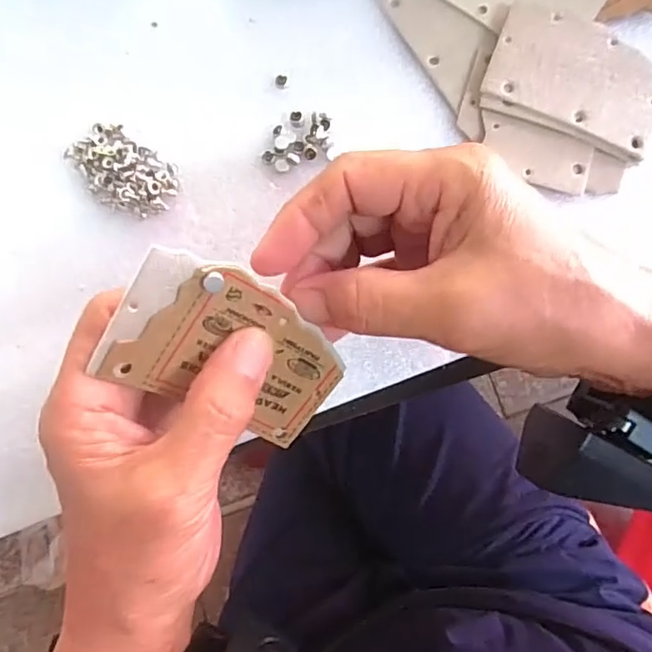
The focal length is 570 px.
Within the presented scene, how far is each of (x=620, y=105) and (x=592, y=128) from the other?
0.02 meters

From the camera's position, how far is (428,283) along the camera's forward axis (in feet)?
0.60

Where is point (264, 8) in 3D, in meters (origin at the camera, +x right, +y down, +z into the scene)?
(-0.030, -0.159, 0.298)

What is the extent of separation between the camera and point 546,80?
273 mm

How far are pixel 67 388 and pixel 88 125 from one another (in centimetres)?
15.1

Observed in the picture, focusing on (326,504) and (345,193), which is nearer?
(345,193)

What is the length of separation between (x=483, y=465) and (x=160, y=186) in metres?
0.29

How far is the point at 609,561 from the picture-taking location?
41.0 cm

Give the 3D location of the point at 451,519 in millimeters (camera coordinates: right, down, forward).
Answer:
(93, 143, 408)

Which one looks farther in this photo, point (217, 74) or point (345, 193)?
point (217, 74)

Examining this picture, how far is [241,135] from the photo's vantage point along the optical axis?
0.936 ft

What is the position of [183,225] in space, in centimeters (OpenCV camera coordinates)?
(-6.8, -4.8, 27.9)

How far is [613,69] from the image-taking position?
275 millimetres

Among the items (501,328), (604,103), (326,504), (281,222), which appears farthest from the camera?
(326,504)

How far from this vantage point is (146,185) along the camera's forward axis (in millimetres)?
277

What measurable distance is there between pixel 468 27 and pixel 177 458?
24.8cm

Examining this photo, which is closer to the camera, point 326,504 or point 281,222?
point 281,222

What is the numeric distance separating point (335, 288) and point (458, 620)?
0.841 feet

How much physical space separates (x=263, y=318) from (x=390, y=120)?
136 mm

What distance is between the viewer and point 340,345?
0.27 metres

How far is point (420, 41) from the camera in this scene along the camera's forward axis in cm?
29.1

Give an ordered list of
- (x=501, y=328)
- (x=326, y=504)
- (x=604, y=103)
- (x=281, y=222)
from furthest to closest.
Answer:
(x=326, y=504), (x=604, y=103), (x=281, y=222), (x=501, y=328)

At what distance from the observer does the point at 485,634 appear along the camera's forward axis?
13.14 inches
